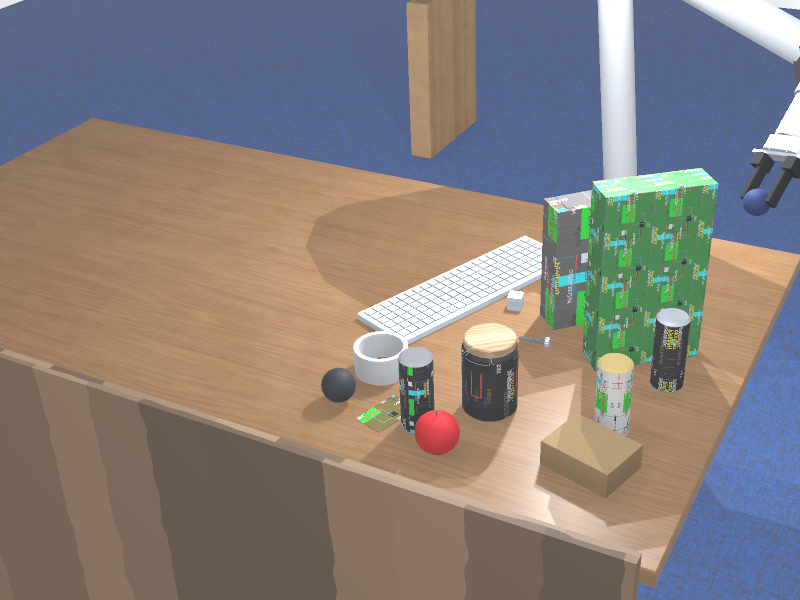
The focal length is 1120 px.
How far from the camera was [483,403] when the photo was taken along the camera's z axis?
1.745 m

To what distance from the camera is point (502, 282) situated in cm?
210.4

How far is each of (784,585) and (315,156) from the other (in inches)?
102.33

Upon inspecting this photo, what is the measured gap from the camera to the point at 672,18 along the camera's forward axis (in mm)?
5718

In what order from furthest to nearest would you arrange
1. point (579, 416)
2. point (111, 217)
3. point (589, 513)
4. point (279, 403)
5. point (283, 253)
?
point (111, 217), point (283, 253), point (279, 403), point (579, 416), point (589, 513)

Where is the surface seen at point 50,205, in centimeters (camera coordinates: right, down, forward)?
(-78.0, -21.1, 249.9)

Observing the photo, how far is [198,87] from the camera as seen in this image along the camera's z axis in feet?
16.773

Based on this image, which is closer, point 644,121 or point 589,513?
point 589,513

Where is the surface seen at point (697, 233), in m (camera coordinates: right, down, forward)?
(0.472, -0.105, 1.776)

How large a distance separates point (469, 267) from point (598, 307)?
40.0 centimetres

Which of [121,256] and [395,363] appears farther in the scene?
[121,256]

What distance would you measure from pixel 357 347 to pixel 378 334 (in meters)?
0.053

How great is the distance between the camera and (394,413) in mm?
1795

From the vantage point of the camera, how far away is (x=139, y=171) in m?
2.639

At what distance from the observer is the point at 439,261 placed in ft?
7.271

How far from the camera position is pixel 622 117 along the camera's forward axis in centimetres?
210.7

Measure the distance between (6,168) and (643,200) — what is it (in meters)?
1.636

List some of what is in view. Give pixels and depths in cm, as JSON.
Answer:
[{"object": "can", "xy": [415, 385], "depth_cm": 169.5}, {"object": "keyboard", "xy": [458, 291], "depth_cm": 208.2}]
